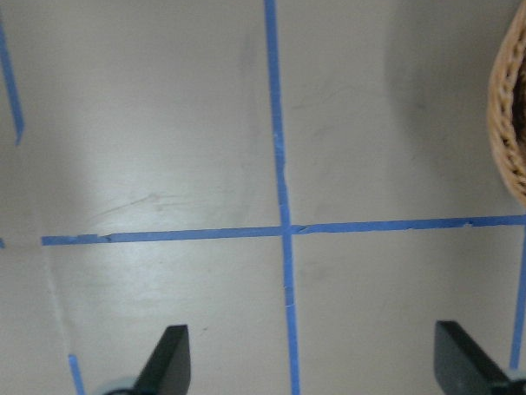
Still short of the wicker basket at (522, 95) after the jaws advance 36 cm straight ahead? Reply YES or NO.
NO.

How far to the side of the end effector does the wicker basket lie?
19.6 cm right.

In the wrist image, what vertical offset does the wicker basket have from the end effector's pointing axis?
11.4 cm up.

